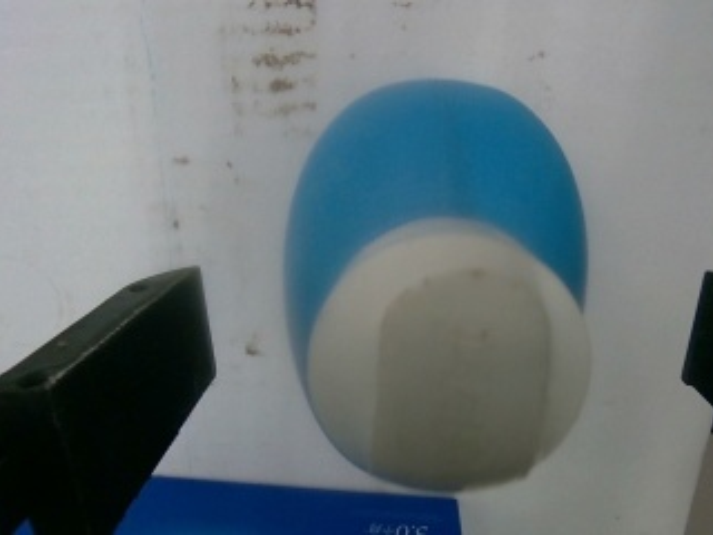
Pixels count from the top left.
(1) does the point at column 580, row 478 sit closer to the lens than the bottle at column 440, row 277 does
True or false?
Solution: False.
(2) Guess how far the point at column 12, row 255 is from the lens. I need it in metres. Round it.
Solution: 0.26 metres.
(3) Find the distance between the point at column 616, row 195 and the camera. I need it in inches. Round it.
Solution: 9 inches.
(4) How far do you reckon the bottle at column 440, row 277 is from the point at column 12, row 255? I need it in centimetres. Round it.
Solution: 29 centimetres.
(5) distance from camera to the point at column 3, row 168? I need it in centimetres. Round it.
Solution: 25 centimetres.
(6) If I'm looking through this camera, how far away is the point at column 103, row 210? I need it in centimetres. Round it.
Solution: 25 centimetres.
